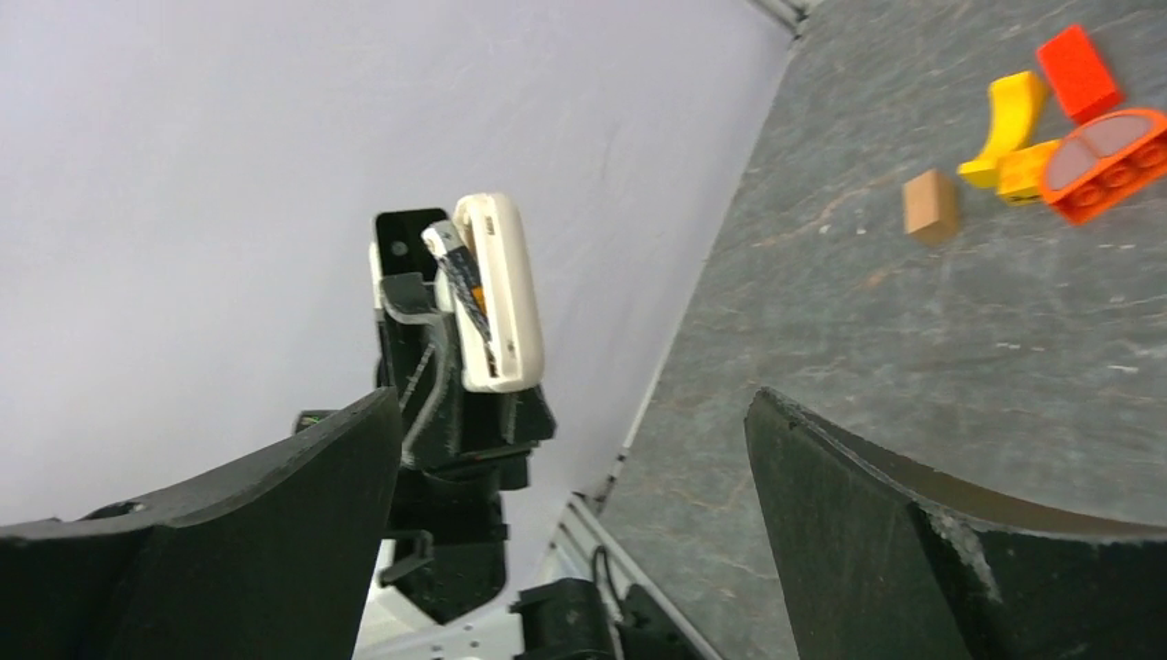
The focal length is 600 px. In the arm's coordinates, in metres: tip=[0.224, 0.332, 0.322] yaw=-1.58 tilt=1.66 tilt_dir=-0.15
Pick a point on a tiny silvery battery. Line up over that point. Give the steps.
Tiny silvery battery: pixel (447, 248)
Going straight down, the gripper lands: right of the image
Offset right in the image ≈ -0.002 m
Offset up in the image ≈ 0.040 m
Image right, in the arm's axes = (cos(yaw), sin(yaw)) = (cos(-1.58), sin(-1.58)) = (-0.009, -1.000)
Image up, in the arm's axes = (-sin(yaw), cos(yaw)) = (1.000, -0.009)
Move = offset right × image right + offset up × image up = -0.002 × (-0.009, -1.000) + 0.040 × (1.000, -0.009) = (0.040, 0.002) m
Target = tip + move = (0.224, 0.332) + (0.040, 0.002) = (0.264, 0.334) m
Length of the move = √(0.040² + 0.002²) = 0.040 m
Lined up before the move (within 0.02 m)? 0.040 ≥ 0.02, so no
